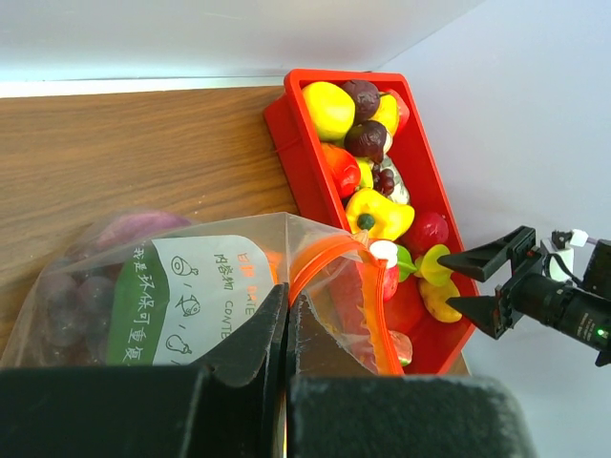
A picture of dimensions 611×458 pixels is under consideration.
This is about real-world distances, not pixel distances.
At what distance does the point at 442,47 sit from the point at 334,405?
28.70 inches

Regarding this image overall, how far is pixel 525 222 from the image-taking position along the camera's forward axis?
0.648 metres

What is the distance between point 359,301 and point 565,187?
0.587m

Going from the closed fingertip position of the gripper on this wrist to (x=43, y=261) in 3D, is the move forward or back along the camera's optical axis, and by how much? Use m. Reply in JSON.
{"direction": "forward", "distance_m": 0.134}

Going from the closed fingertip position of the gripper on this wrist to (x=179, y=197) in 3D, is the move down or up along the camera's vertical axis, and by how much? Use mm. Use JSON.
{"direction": "up", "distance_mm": 59}

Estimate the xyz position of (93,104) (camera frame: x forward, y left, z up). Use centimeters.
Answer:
(33.3, 19.8, 11.6)

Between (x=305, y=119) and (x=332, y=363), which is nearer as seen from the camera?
(x=332, y=363)

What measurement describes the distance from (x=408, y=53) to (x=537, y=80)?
0.726 feet

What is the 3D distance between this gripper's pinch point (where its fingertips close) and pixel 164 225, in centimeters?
20.8

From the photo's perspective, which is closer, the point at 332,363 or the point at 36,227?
the point at 332,363

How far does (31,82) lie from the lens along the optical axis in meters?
0.309

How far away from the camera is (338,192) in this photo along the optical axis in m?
0.435

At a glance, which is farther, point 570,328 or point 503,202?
point 503,202

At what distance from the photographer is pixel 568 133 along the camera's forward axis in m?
0.570

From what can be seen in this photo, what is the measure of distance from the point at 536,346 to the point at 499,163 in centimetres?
35.9

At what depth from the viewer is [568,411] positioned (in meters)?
0.705

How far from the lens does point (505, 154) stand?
2.076ft

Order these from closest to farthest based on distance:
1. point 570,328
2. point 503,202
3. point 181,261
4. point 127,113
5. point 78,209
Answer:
1. point 181,261
2. point 78,209
3. point 127,113
4. point 570,328
5. point 503,202

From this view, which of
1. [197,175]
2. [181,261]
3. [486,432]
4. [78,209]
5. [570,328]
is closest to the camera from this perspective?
[486,432]

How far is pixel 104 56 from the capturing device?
334mm

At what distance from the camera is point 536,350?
0.706 metres

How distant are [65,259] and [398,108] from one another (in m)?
0.452

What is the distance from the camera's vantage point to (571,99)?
55.5 centimetres

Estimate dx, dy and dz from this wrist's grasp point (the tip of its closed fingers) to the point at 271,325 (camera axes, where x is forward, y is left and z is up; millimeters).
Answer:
(-49, 2, -1)

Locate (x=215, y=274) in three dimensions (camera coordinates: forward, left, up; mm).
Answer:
(172, 45, -19)

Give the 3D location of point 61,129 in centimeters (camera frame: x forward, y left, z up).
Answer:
(31.1, 21.2, 8.7)

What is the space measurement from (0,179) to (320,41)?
0.391 m
